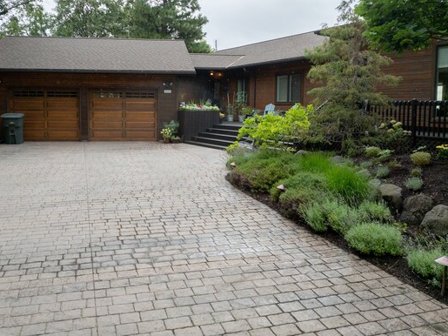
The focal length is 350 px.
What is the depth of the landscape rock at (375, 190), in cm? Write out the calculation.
Endpoints: (375, 178), (374, 199)
Real span ≈ 28.8 cm
Span in pixels = √((375 - 374)² + (199 - 178)²) = 21 px
Depth = focal length · real span / span in pixels = 350 · 28.8 / 21 = 480.0 cm
